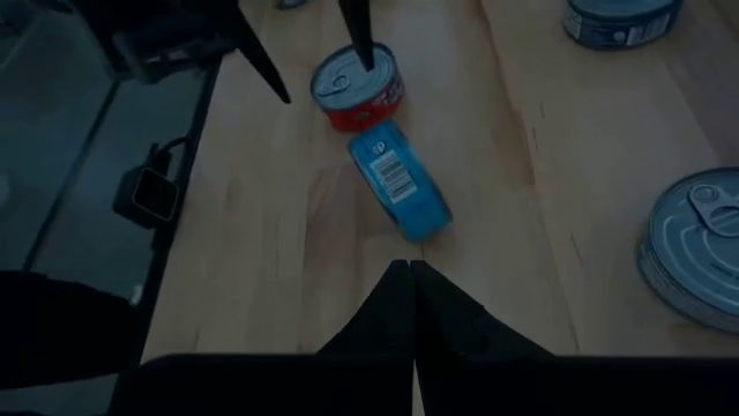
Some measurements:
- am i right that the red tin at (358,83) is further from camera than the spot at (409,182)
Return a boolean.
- True
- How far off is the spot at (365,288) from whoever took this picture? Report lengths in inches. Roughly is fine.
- Roughly 11 inches.
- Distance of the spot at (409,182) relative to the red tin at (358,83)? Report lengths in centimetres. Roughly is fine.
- Roughly 16 centimetres.
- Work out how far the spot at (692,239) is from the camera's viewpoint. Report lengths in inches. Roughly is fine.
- Roughly 8 inches.
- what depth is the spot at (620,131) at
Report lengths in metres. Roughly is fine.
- Roughly 0.27 metres.
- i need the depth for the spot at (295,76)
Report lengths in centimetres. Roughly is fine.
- Roughly 43 centimetres.
